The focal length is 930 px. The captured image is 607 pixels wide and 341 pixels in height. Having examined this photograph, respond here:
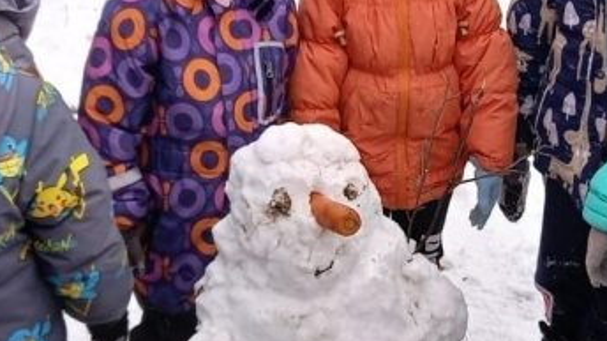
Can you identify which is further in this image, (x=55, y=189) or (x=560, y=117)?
(x=560, y=117)

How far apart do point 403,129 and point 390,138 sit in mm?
47

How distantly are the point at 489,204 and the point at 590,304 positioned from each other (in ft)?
1.49

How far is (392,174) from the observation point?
287 cm

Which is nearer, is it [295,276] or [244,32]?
[295,276]

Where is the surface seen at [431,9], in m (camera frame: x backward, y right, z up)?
(-2.75, 0.38, 0.48)

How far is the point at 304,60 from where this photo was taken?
273 centimetres

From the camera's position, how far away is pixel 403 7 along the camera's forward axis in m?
2.73

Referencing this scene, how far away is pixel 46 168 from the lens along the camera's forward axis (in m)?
1.85

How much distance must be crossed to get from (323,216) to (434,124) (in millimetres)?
1028

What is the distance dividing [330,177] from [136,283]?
1.00 m

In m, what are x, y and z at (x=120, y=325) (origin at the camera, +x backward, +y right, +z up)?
(-2.28, -0.44, -0.38)

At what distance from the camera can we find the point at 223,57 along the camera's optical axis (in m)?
2.54

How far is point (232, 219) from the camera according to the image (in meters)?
2.02

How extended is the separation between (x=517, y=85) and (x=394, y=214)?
1.85 feet

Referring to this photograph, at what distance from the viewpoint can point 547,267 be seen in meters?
3.00

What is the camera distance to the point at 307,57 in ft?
8.96

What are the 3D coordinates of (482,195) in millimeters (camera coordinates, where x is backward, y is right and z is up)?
(-2961, 574, -79)

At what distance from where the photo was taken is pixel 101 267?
6.54 feet

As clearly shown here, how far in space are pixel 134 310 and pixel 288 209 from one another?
1834 mm

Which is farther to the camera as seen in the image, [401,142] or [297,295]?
[401,142]
